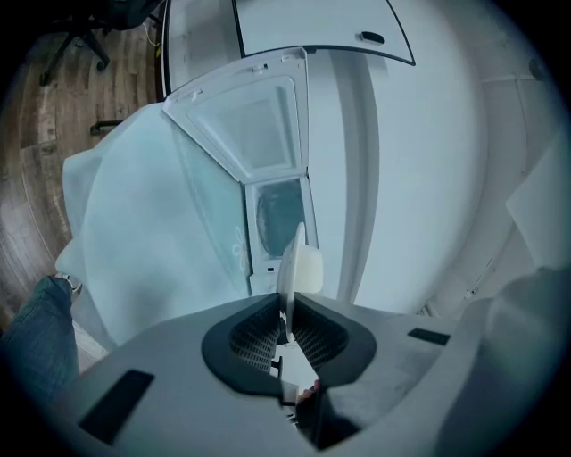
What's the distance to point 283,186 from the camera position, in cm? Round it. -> 52 centimetres
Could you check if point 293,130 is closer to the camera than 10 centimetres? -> No
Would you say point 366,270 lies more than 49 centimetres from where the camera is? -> Yes
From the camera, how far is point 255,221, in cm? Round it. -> 48 centimetres
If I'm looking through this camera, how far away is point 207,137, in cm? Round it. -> 24 centimetres
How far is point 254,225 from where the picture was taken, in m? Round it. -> 0.47 metres
